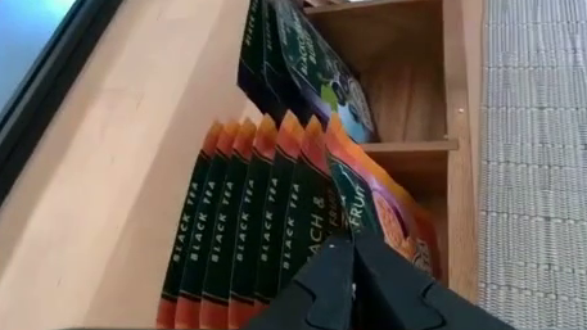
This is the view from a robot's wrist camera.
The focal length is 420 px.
what's the real distance point (x=66, y=144) to point (x=225, y=189)
(Unit: centimeters) Just the number.
Answer: 19.3
Between point (x=387, y=140) and point (x=585, y=308), what's the distance? (Unit: centimeters) Just the number.
Answer: 9.9
How far is point (x=66, y=144) from me, looking through this camera? (Unit: centimeters) Just the number.
Answer: 26.9
